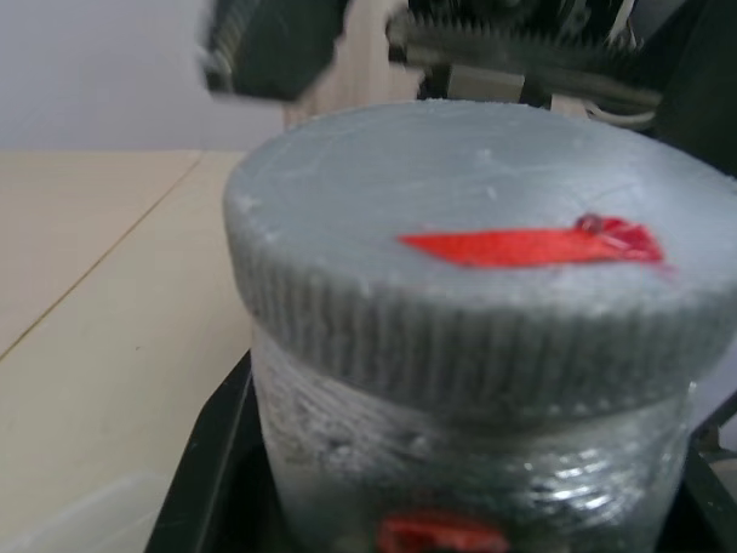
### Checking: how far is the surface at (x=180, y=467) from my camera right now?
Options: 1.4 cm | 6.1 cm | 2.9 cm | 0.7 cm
6.1 cm

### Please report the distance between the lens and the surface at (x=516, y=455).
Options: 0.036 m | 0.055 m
0.055 m

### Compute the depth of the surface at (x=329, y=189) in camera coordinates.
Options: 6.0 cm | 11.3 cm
6.0 cm

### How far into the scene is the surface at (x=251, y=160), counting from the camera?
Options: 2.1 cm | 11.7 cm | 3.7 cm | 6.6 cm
6.6 cm

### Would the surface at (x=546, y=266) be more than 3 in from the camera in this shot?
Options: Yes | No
No

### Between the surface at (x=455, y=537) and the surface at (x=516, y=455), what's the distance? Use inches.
0.5 in

